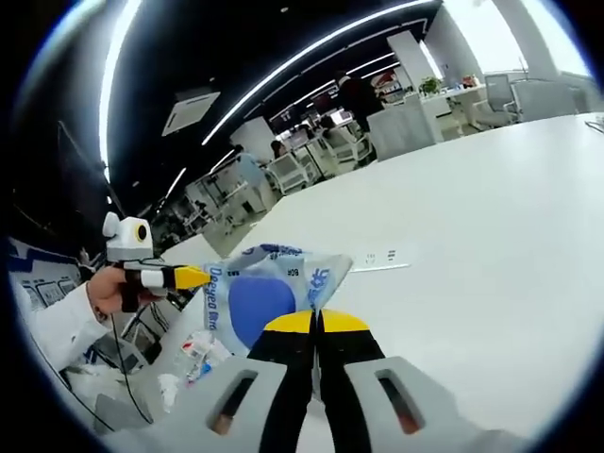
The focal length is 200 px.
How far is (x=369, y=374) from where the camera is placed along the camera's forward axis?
51 mm

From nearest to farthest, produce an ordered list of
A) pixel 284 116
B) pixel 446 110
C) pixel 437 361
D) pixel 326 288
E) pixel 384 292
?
pixel 326 288 → pixel 437 361 → pixel 384 292 → pixel 284 116 → pixel 446 110

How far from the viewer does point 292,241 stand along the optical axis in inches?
24.16

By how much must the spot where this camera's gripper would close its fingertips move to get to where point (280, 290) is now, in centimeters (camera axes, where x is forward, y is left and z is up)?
(2.7, 3.7, -0.2)

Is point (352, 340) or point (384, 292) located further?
point (384, 292)

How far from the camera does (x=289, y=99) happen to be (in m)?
4.767

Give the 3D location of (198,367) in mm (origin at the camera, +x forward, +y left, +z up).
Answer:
(296, 251, -326)

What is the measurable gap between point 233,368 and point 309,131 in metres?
3.659

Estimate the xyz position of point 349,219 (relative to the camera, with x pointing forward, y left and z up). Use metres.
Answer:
(0.541, -0.103, 0.003)

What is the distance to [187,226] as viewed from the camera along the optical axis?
184.21 inches

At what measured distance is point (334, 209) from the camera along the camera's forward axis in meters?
0.645

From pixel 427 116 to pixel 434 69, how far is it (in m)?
4.565

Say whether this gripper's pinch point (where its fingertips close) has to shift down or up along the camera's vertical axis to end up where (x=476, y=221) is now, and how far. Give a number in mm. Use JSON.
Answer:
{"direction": "up", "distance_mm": 54}

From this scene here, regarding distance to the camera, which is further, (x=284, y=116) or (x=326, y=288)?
(x=284, y=116)

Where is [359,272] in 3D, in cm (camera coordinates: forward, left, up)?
(35.4, -8.7, -9.6)

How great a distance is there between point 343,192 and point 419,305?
21.68 inches

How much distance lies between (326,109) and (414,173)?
294.5 centimetres

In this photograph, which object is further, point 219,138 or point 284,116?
point 219,138

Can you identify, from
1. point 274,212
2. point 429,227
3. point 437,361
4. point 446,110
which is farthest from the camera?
point 446,110

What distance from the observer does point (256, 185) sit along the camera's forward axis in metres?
3.734

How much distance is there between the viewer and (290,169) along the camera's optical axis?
117.41 inches

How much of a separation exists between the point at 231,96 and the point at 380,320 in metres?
4.520

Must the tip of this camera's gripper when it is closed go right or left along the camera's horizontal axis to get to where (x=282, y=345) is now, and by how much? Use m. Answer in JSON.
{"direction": "left", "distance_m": 0.023}

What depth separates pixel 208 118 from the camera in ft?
11.877

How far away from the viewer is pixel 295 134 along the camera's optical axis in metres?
3.388

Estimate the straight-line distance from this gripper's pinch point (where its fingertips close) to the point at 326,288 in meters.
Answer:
0.019

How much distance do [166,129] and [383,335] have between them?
366.6cm
